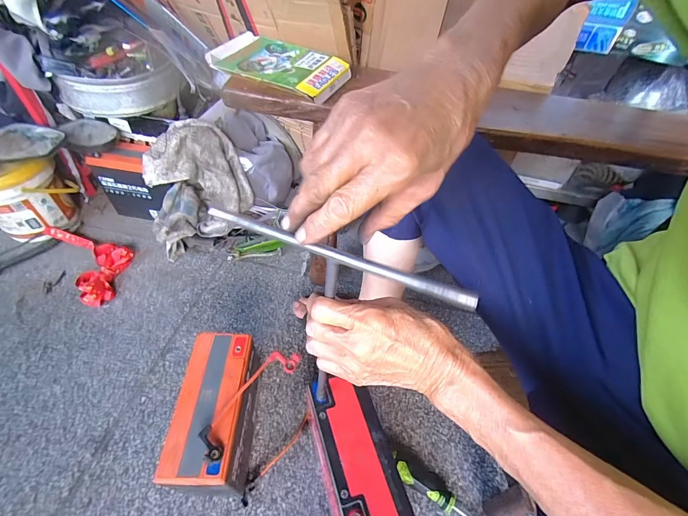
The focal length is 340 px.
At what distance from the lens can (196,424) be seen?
0.405 meters

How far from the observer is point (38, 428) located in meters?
0.550

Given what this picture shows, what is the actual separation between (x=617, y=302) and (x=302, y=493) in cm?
50.2

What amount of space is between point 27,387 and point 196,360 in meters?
0.386

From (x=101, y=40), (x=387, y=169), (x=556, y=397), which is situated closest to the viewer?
(x=387, y=169)

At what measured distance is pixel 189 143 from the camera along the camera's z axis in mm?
727

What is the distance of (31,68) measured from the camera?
0.662 meters

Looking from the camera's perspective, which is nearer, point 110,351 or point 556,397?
point 556,397

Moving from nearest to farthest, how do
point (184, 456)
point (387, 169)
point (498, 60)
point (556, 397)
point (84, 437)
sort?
1. point (387, 169)
2. point (498, 60)
3. point (556, 397)
4. point (184, 456)
5. point (84, 437)

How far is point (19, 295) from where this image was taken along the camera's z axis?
2.328ft

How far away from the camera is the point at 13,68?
0.655m

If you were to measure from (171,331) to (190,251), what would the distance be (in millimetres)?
212

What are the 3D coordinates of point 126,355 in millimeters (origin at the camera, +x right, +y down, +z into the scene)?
(-410, 184, 634)

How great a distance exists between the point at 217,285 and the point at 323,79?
0.485 meters

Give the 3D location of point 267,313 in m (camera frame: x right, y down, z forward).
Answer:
(-0.160, 0.116, 0.702)

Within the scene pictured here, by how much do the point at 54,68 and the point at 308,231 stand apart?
777 mm

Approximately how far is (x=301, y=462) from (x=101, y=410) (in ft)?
1.156

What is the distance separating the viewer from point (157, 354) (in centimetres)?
63.5

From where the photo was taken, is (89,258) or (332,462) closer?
(332,462)

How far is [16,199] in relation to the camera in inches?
27.91

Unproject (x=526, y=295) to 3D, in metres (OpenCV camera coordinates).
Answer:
(0.197, 0.040, 0.362)

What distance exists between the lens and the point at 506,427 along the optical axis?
233 millimetres

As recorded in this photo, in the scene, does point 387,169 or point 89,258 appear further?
point 89,258
